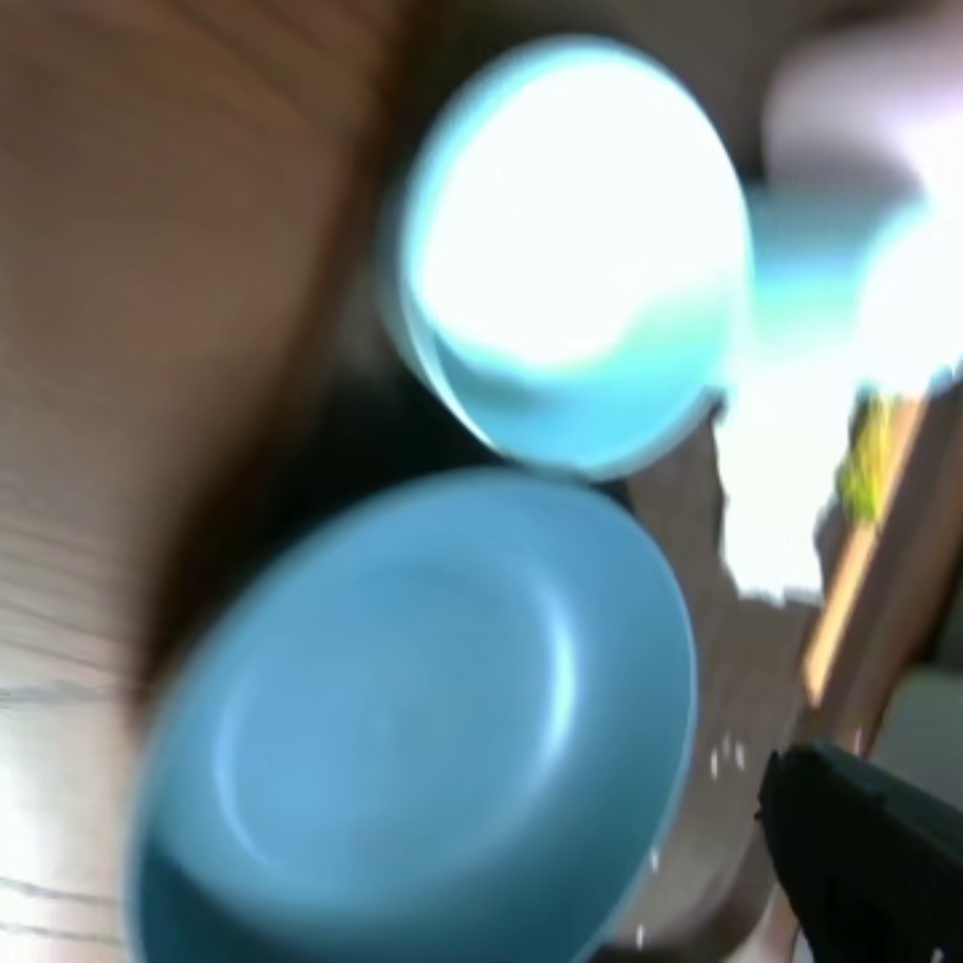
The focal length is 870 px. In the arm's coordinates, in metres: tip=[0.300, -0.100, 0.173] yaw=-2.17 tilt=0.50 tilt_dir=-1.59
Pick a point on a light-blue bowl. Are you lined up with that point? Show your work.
Light-blue bowl: pixel (421, 747)
Where the gripper would land: (100, 488)
Error right in the image ≈ 0.107 m
Error up in the image ≈ -0.103 m
Image right, in the arm's axes = (cos(yaw), sin(yaw)) = (cos(-2.17), sin(-2.17)) = (-0.564, -0.826)
Image up, in the arm's axes = (-sin(yaw), cos(yaw)) = (0.826, -0.564)
Move = error right · image right + error up · image up = 0.107 · (-0.564, -0.826) + (-0.103) · (0.826, -0.564) = (-0.145, -0.030) m
Target = tip + move = (0.300, -0.100) + (-0.145, -0.030) = (0.155, -0.130) m
Length of the move = √((-0.145)² + (-0.030)²) = 0.148 m
Lined up (within 0.02 m)? 0.148 ≥ 0.02, so no
